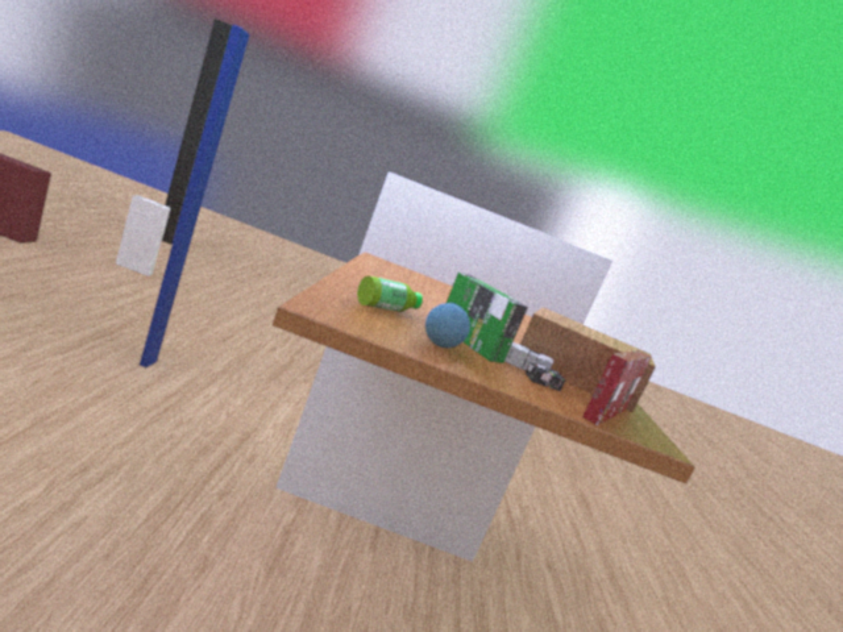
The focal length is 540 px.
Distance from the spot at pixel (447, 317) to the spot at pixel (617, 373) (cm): 25
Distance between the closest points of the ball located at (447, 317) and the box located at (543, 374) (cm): 12
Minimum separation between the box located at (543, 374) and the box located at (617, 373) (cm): 6
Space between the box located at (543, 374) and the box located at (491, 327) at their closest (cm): 4
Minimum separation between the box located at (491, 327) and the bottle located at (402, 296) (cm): 4
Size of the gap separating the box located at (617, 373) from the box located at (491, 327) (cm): 16
